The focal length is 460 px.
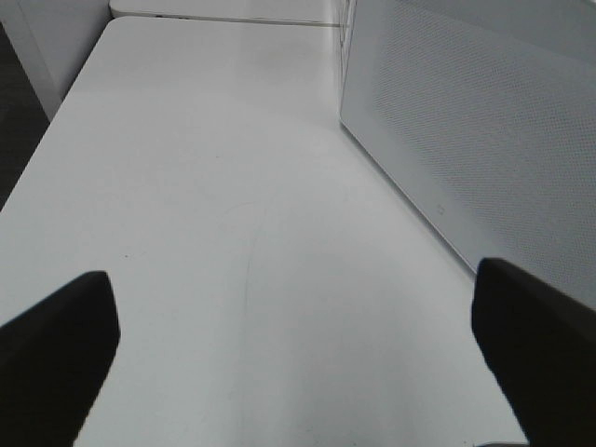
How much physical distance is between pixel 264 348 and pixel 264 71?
1.282ft

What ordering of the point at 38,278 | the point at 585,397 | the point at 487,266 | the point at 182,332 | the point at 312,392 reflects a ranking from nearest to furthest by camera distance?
the point at 585,397
the point at 487,266
the point at 312,392
the point at 182,332
the point at 38,278

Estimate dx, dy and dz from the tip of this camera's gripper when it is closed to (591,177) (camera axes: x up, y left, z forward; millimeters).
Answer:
(47, -179, 160)

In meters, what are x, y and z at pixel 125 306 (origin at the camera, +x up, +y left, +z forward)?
(-0.089, 0.146, 0.396)

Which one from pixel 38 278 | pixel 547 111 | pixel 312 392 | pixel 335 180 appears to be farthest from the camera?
pixel 335 180

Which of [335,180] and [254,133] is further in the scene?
[254,133]

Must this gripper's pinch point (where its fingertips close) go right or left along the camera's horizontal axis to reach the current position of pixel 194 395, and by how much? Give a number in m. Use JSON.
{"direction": "left", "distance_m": 0.077}

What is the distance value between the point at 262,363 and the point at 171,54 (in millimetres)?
461

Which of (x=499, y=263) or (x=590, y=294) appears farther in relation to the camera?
(x=590, y=294)

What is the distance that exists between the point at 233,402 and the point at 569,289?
0.840 ft

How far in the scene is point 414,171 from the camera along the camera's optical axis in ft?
1.48

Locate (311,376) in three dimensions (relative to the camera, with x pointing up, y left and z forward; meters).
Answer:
(-0.136, -0.012, 0.361)

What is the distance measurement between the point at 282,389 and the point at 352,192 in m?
0.22

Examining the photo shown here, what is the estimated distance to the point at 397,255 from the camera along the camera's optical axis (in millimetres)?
437

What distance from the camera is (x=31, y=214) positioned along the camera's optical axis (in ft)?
1.50

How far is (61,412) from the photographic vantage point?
0.308 feet

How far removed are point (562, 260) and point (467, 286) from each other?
0.11 m

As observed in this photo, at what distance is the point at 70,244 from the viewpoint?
1.432 feet

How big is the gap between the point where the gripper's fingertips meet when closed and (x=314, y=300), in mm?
289

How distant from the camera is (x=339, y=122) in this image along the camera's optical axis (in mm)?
562

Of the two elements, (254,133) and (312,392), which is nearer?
(312,392)

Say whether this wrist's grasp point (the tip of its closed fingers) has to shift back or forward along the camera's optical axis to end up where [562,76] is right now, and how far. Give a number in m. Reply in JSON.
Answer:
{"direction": "forward", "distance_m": 0.155}

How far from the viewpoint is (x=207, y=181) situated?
1.616 feet

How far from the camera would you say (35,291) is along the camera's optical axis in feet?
1.32

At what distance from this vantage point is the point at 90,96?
0.58 m

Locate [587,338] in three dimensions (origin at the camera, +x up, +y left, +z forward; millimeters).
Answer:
(-24, -51, 82)

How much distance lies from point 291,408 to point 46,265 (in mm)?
255
